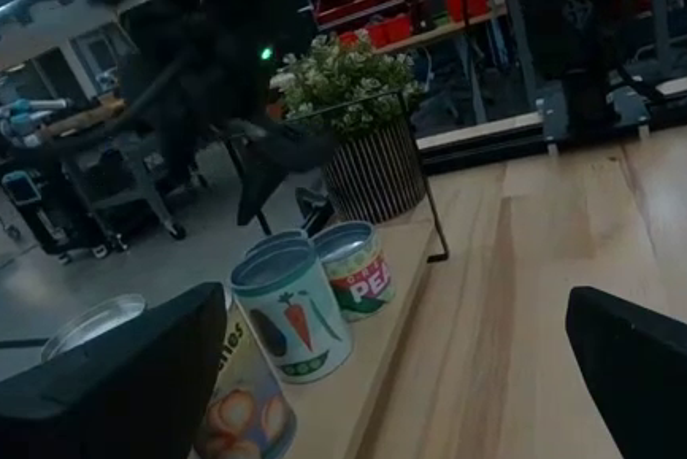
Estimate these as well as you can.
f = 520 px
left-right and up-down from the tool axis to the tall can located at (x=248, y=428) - left by 7 cm; down by 15 cm
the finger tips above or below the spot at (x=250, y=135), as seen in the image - below
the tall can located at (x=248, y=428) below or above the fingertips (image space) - below
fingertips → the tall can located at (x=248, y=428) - 21 cm
